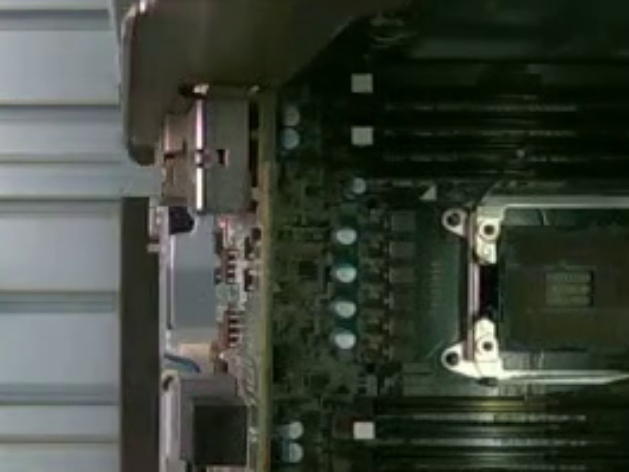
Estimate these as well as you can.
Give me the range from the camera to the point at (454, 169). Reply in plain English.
From the viewpoint of this photo, the point at (454, 169) is 39.7 centimetres away.
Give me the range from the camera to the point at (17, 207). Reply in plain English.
From the viewpoint of this photo, the point at (17, 207) is 38.6 centimetres away.
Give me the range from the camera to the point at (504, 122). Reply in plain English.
From the viewpoint of this photo, the point at (504, 122) is 40.2 centimetres away.
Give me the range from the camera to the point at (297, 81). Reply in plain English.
From the viewpoint of this photo, the point at (297, 81) is 39.1 centimetres away.
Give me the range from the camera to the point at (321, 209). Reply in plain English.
From the viewpoint of this photo, the point at (321, 209) is 38.8 centimetres away.
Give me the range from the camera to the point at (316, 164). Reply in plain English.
From the viewpoint of this photo, the point at (316, 164) is 38.9 centimetres away.
